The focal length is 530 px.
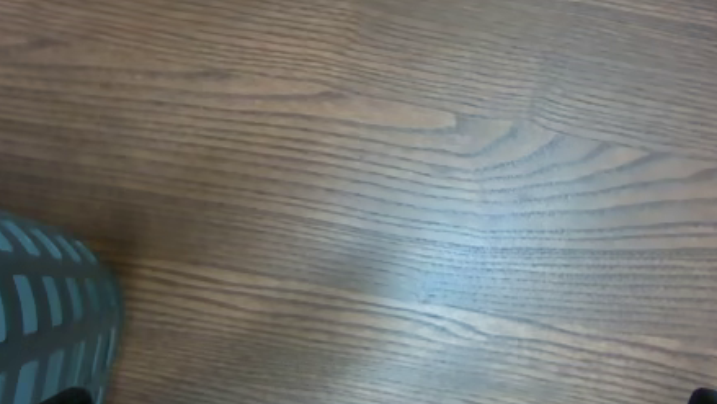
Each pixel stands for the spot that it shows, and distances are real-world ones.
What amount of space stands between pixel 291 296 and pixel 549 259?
166mm

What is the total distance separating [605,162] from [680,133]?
56mm

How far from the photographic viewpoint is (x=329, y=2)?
1.151ft

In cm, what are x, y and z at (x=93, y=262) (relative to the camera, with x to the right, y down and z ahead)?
(-14.0, 3.2, 28.0)

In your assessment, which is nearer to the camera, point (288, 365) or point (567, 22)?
point (288, 365)

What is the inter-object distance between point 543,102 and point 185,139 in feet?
0.759

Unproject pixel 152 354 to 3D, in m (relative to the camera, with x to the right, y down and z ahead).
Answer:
(-0.128, 0.094, 0.324)

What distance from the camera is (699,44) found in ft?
1.172

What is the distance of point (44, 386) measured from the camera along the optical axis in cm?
20.1

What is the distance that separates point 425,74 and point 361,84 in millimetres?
42

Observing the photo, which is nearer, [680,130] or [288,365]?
[288,365]

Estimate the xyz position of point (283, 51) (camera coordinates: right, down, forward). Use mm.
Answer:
(-48, -96, 346)

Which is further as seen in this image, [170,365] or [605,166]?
[605,166]

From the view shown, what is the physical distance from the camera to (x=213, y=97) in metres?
0.341

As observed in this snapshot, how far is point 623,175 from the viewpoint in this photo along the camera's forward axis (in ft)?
1.134

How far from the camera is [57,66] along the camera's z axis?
340mm

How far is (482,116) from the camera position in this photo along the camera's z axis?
346mm

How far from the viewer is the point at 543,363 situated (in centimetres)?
33.1

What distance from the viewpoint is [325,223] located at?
0.336 metres

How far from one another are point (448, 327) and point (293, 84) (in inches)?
7.22

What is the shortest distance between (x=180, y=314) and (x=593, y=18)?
329mm
